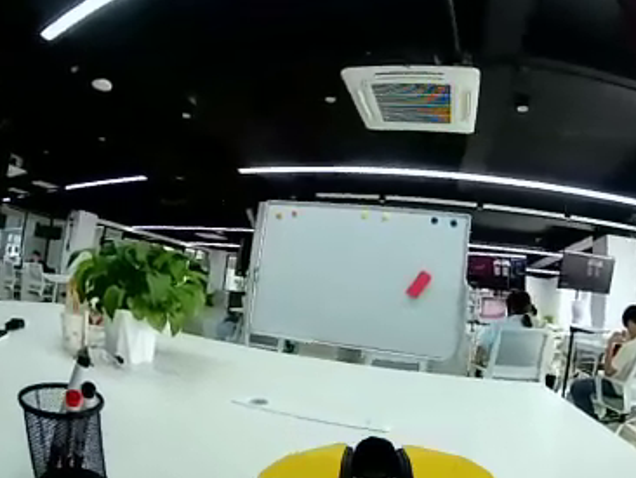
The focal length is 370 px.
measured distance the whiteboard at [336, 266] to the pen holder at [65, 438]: 133.1 centimeters
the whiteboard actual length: 93.0 centimeters
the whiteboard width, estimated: 58.2 centimeters
